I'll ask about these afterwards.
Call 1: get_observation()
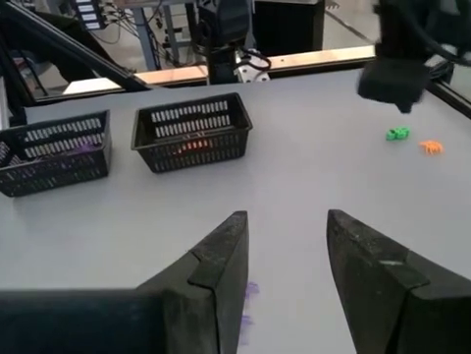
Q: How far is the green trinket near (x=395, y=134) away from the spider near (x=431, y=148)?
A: Approximately 5.0 cm.
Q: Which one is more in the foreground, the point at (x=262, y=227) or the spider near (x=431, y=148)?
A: The point at (x=262, y=227).
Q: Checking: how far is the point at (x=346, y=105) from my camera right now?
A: Approximately 52.8 cm.
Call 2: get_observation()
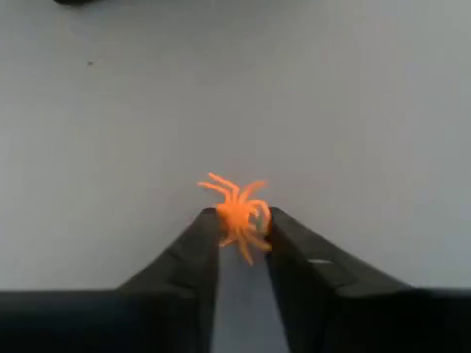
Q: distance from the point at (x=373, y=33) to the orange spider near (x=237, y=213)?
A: Approximately 10.3 cm.
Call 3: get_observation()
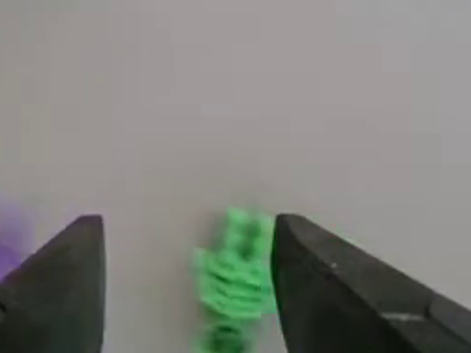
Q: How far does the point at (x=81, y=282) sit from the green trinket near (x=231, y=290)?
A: Approximately 7.2 cm.
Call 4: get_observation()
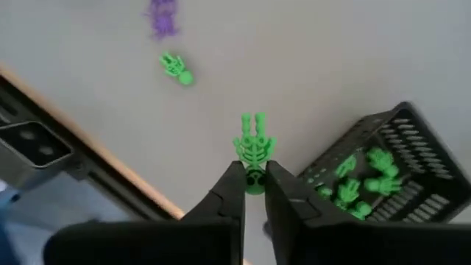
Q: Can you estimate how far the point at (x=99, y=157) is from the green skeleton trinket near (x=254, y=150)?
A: Approximately 19.8 cm.
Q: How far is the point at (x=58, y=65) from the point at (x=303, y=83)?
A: Approximately 23.6 cm.
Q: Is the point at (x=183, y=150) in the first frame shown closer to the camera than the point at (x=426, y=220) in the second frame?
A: Nope.
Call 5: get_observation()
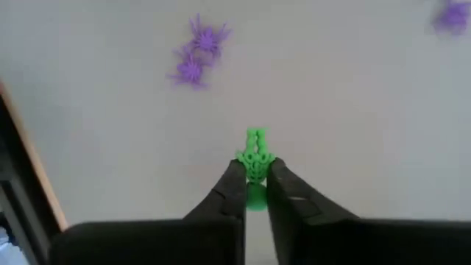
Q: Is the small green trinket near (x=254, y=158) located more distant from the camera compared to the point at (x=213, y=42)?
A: Nope.
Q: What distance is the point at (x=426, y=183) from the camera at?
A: Approximately 20.9 cm.
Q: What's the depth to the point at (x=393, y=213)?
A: Approximately 20.9 cm.
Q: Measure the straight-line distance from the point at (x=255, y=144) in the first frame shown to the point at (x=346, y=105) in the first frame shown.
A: Approximately 18.5 cm.
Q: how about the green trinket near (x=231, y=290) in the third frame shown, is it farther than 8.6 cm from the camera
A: Yep.
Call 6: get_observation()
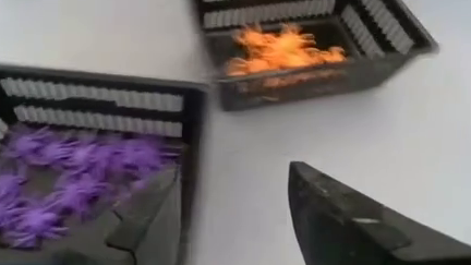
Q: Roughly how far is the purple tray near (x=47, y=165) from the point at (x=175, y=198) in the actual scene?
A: Approximately 16.7 cm.
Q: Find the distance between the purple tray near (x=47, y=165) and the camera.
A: Approximately 21.9 cm.
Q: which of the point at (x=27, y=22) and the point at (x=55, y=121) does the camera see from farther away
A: The point at (x=27, y=22).
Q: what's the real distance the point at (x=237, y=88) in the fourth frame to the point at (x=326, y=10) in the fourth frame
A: Approximately 11.3 cm.
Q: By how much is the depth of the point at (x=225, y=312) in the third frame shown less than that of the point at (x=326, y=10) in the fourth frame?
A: 8.1 cm.
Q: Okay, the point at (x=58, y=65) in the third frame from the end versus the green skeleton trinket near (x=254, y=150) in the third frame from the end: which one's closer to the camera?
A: The green skeleton trinket near (x=254, y=150) in the third frame from the end.
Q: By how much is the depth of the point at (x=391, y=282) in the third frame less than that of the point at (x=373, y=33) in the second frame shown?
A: 6.3 cm.
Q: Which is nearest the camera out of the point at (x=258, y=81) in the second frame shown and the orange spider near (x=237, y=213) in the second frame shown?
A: The orange spider near (x=237, y=213) in the second frame shown.
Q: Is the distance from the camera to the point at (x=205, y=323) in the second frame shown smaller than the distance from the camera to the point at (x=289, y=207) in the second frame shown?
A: Yep.
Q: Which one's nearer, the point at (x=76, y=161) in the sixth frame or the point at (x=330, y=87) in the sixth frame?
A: The point at (x=76, y=161) in the sixth frame.
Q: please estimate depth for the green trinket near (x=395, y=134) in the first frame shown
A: Approximately 44.2 cm.
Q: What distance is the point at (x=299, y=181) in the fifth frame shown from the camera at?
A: Approximately 8.0 cm.
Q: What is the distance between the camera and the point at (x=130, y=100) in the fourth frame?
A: Approximately 23.2 cm.
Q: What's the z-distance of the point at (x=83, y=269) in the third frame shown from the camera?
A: Approximately 7.9 cm.
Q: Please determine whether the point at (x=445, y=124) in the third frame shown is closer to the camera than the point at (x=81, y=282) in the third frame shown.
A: Nope.
